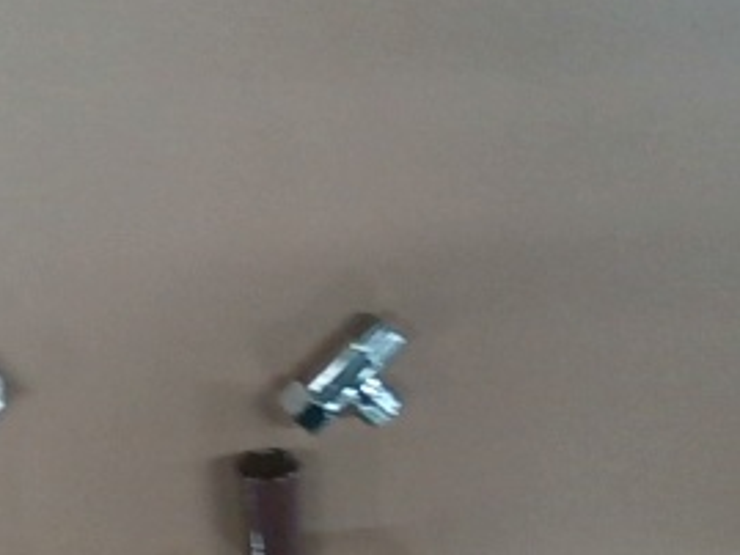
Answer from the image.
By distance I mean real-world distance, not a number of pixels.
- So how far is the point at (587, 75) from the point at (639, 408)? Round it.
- 16 cm
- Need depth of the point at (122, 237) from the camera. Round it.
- 44 cm
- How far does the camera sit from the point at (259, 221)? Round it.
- 46 cm
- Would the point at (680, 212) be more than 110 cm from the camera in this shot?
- Nope
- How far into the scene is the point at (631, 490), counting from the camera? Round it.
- 54 cm
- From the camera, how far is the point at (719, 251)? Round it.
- 51 cm
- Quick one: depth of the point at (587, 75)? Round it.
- 47 cm
